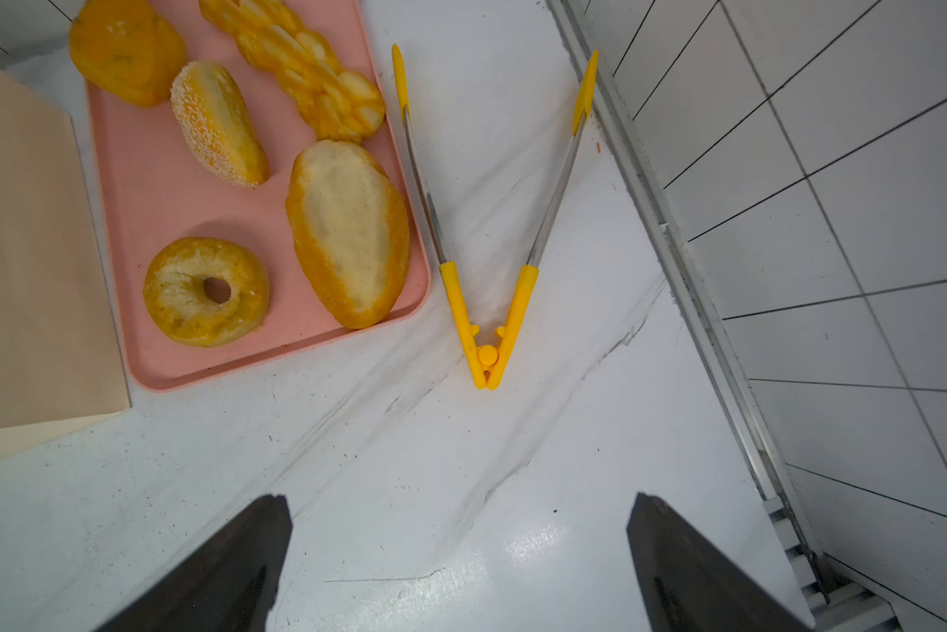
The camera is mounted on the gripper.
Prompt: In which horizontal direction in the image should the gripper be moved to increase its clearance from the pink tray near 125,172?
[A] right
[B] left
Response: A

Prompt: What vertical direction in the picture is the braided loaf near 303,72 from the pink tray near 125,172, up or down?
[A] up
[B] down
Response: A

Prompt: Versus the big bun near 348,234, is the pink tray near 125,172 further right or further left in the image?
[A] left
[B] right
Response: A

